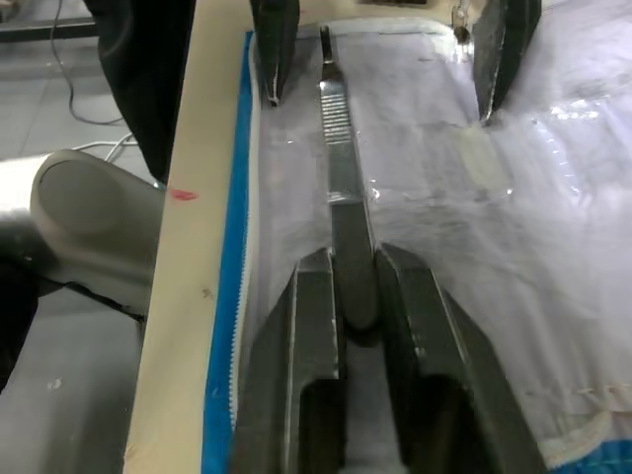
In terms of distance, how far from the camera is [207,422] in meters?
0.082

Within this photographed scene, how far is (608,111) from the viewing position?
11.9 centimetres

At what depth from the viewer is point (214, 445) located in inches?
3.11

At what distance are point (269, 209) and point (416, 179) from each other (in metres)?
0.044

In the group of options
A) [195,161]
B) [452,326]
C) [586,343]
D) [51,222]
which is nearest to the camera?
[452,326]

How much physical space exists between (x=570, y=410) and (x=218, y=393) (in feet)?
0.245

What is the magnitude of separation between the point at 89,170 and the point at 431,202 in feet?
0.821

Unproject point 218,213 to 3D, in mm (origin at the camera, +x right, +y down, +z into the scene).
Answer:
(-29, -6, 115)

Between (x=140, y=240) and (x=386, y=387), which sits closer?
(x=386, y=387)

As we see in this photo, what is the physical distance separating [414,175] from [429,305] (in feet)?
0.184

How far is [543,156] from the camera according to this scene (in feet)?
0.379

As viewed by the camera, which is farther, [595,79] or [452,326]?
[595,79]

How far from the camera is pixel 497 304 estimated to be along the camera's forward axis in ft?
0.308

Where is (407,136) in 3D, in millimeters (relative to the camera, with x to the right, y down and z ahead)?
(29, -32, 124)

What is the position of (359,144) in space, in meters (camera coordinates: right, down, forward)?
(0.014, -0.029, 0.122)

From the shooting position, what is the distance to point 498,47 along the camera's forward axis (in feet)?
0.416

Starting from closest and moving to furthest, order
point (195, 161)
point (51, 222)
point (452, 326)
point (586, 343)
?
point (452, 326) → point (586, 343) → point (195, 161) → point (51, 222)

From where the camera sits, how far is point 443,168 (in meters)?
0.116

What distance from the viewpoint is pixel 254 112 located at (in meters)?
0.133

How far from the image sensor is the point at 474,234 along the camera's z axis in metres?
0.103

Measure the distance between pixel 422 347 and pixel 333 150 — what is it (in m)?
0.075

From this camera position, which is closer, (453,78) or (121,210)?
(453,78)

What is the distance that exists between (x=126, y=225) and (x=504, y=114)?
0.823 ft
